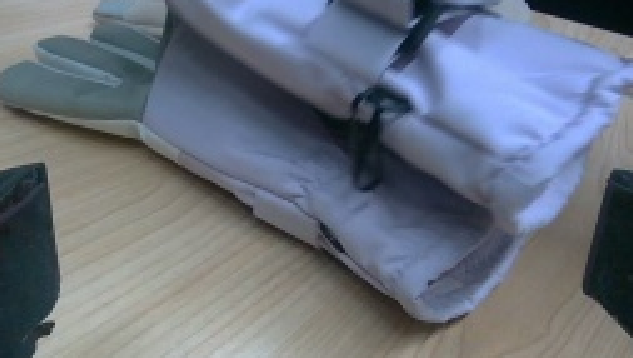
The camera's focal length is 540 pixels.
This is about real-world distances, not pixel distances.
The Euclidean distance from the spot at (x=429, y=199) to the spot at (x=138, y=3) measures 0.270 m.
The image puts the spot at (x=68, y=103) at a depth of 0.236 m.
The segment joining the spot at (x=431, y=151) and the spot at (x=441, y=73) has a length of 0.021 m.
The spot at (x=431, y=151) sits 0.151 m from the camera.
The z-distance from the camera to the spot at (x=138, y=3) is 0.354 m.
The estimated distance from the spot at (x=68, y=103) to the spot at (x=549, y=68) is 0.194 m.
